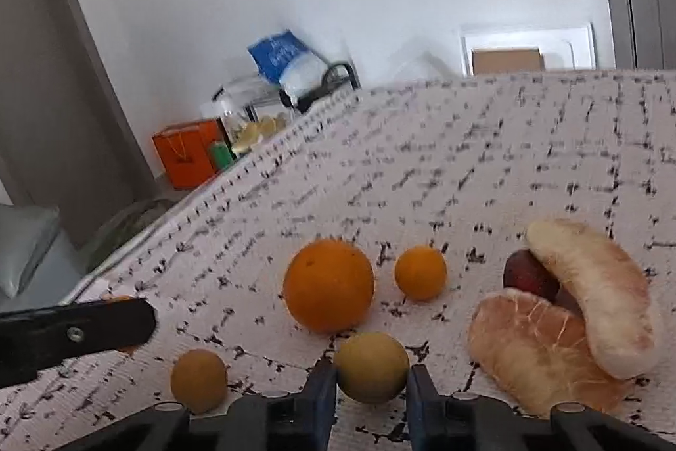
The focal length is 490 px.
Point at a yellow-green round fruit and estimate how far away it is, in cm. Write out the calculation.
Position in the image: (370, 369)
Opposite edges: (371, 332), (371, 404)
Apparent span = 404 - 332 = 72 px
Real span ≈ 2.1 cm
Distance = focal length × real span / apparent span = 490 × 2.1 / 72 = 14.3 cm
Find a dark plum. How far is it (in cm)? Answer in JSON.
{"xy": [526, 273], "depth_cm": 19.0}
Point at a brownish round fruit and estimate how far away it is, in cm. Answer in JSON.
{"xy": [197, 380], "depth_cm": 19.4}
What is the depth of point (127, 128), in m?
2.44
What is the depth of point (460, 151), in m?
0.33
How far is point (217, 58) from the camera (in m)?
2.13
